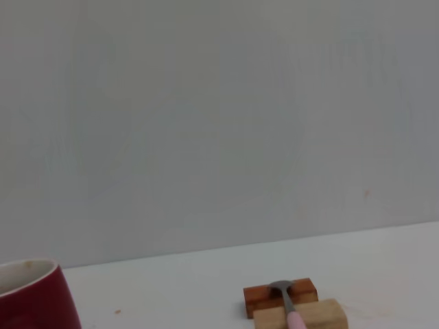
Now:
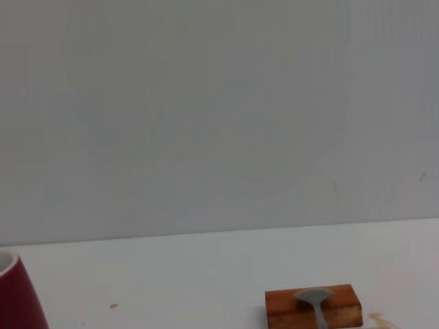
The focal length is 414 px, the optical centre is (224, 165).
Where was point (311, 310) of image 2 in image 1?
[280, 295]
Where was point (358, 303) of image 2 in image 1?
[314, 290]
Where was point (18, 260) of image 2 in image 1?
[58, 266]
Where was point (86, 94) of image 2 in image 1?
[81, 135]
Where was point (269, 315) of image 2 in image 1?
[248, 304]
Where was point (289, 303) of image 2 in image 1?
[263, 293]
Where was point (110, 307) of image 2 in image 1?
[115, 312]
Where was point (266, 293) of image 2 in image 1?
[244, 288]
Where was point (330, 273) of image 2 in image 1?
[294, 273]
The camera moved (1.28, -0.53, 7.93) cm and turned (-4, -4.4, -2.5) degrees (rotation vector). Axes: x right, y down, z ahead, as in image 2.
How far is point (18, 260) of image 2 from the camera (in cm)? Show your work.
Match in image 1: (58, 266)
Lens distortion: small
With the camera's turn undone = (58, 266) rotated by (4, 4.4, 2.5) degrees = (92, 227)
Shift in x = 92 − 18 = 74 px
Pixels from centre = 92 − 224 = -132 px
Depth = (focal length × move right − pixels from centre × move ahead) ÷ shift = (414 × 1.28 − (-132) × 7.93) ÷ 74 = (529.92 − (-1046.76)) ÷ 74 = 1576.68 ÷ 74 = 21.3 cm
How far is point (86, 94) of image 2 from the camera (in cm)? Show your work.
Match in image 1: (81, 135)
Lens distortion: small
With the camera's turn undone = (81, 135) rotated by (4, 4.4, 2.5) degrees = (117, 101)
Shift in x = 117 − 86 = 31 px
Pixels from centre = 117 − 224 = -107 px
Depth = (focal length × move right − pixels from centre × move ahead) ÷ shift = (414 × 1.28 − (-107) × 7.93) ÷ 31 = (529.92 − (-848.51)) ÷ 31 = 1378.43 ÷ 31 = 44.5 cm
